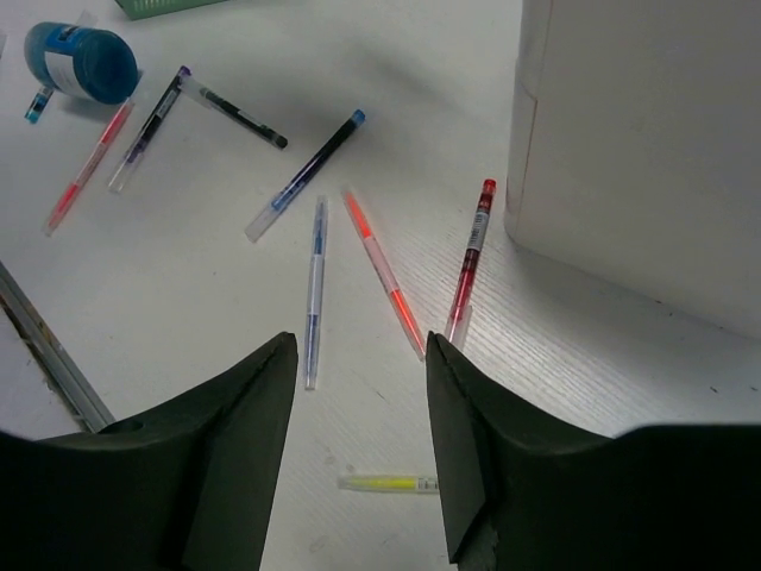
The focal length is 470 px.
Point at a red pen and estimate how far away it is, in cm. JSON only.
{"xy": [73, 190], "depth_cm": 44.1}
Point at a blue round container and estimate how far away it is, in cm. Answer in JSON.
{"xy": [83, 62], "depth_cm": 41.7}
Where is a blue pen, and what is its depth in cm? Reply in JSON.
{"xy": [276, 207], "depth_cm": 38.7}
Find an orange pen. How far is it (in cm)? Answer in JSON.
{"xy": [378, 261], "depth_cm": 34.9}
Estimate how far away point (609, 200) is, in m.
0.232
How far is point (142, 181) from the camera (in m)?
0.430
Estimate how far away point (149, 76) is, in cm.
47.0
